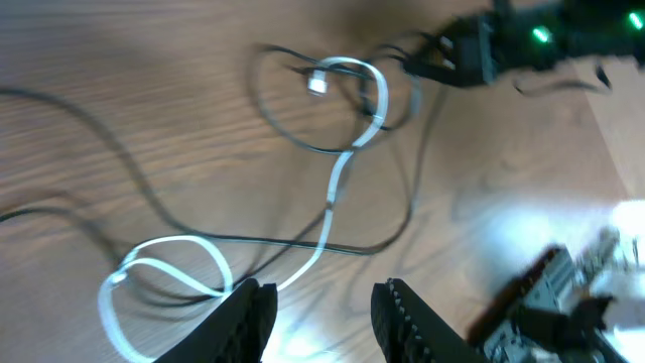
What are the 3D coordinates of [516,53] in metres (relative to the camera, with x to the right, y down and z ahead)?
(0.167, -0.112, 0.283)

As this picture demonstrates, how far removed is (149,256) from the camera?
32.6cm

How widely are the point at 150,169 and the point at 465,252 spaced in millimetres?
467

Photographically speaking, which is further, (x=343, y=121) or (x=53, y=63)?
(x=343, y=121)

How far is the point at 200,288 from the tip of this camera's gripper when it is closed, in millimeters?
290

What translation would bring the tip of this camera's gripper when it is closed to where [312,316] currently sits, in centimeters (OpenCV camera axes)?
(-1.3, 12.8, 29.9)

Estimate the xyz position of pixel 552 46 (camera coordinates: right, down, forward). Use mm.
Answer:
(188, -111, 266)

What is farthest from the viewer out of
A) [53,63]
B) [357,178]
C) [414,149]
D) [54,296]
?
[414,149]

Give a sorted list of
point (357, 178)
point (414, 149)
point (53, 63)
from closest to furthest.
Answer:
point (53, 63) → point (357, 178) → point (414, 149)

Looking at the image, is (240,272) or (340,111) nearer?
(240,272)

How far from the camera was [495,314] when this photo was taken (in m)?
0.537

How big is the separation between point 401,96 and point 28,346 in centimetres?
52.1

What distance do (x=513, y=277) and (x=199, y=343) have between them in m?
0.638

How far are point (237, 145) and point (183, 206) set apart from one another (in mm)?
91

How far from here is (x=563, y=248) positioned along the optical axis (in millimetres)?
623

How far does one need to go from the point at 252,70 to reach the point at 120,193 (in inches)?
8.12

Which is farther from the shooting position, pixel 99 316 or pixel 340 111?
pixel 340 111

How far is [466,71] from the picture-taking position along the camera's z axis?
0.300 metres

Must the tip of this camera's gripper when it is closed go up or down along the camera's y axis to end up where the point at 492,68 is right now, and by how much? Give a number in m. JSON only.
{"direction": "up", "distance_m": 0.137}

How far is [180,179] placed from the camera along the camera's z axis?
0.350 metres

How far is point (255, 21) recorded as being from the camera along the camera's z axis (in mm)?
419

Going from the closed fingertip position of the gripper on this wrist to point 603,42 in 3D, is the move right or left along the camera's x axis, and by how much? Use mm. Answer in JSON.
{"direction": "right", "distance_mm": 214}

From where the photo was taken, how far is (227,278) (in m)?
0.357

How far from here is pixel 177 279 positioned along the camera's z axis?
0.334 meters

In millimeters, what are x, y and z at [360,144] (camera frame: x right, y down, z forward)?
(50, -53, 465)

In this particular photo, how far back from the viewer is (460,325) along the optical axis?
499mm

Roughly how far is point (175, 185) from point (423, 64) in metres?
0.295
